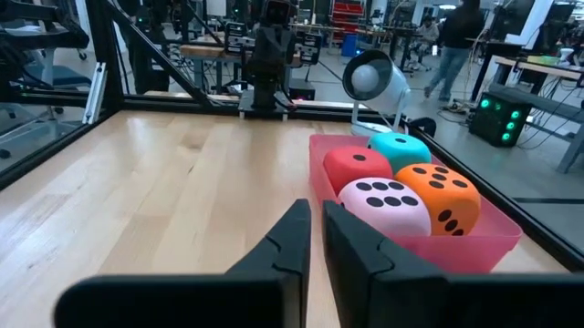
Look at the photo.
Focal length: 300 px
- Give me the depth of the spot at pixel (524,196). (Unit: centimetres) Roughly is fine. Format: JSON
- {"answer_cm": 216}
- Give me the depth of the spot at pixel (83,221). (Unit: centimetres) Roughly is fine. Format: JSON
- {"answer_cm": 35}
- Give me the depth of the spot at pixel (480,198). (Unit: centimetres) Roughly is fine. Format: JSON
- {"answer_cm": 36}
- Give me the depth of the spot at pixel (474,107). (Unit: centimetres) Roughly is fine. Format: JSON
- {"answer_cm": 366}
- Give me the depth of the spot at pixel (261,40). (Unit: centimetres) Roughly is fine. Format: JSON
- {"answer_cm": 54}
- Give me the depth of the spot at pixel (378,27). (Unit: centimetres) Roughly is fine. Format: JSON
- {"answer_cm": 495}
